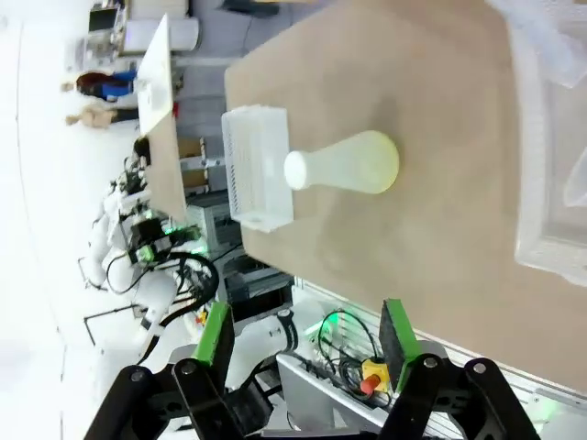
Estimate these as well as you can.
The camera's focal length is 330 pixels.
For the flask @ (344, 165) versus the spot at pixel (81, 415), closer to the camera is the flask @ (344, 165).
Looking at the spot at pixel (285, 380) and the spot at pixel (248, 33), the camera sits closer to the spot at pixel (285, 380).
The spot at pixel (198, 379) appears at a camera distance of 0.3 feet.
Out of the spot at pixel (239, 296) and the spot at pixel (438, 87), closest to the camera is the spot at pixel (438, 87).
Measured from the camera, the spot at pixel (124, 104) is 13.3 feet away.
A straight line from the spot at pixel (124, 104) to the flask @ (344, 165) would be 15.3 feet long.
